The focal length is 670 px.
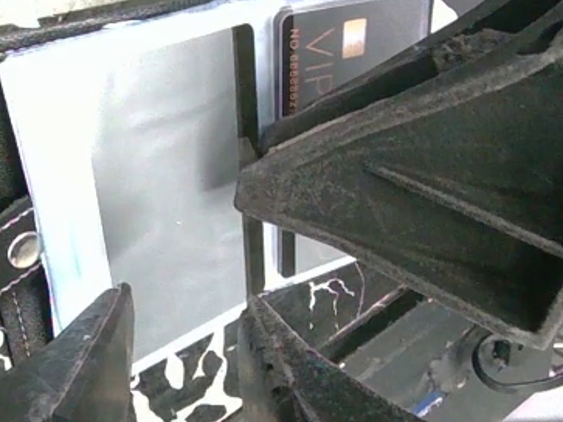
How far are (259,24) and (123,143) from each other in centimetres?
5.0

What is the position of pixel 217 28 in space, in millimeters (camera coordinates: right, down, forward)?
(-17, -47, 172)

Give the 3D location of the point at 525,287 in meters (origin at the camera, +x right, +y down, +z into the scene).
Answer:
(0.056, 0.018, 0.163)

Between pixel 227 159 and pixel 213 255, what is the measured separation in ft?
0.099

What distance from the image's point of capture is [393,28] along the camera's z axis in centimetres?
22.3

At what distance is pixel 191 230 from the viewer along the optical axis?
192mm

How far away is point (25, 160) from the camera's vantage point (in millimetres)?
154

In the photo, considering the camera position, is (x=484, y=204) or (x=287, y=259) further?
(x=287, y=259)

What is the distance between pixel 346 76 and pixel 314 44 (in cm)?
2.0

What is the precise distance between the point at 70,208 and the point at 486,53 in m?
0.101

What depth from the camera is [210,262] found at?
201mm

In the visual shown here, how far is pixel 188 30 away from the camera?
16.6cm

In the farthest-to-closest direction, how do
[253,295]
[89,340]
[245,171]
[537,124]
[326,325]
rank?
1. [326,325]
2. [253,295]
3. [245,171]
4. [537,124]
5. [89,340]

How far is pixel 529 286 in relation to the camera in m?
0.163

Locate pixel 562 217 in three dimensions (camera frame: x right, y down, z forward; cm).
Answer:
(6.0, 0.2, 15.3)

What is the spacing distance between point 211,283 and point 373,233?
5.7 centimetres

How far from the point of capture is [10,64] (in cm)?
14.3

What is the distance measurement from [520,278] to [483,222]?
18 mm

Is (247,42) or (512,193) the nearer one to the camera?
(512,193)

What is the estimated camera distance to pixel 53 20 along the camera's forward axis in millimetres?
151

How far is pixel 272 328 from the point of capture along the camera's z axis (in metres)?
0.117

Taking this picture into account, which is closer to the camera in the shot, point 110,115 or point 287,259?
point 110,115

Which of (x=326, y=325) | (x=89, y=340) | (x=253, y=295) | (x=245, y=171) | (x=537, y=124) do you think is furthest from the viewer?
(x=326, y=325)
